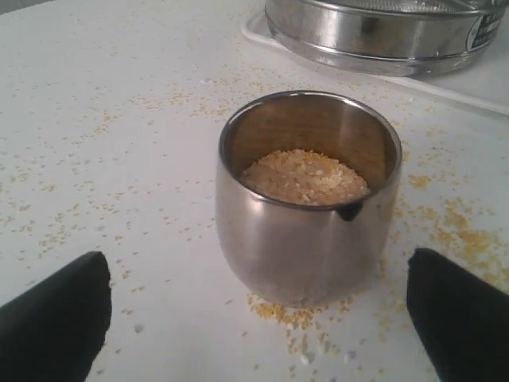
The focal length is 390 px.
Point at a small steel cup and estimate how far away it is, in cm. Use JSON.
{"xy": [297, 255], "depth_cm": 13.9}
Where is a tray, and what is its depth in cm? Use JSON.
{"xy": [479, 85], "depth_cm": 30.2}
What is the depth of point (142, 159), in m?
0.251
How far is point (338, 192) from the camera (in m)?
0.168
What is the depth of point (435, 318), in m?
0.104
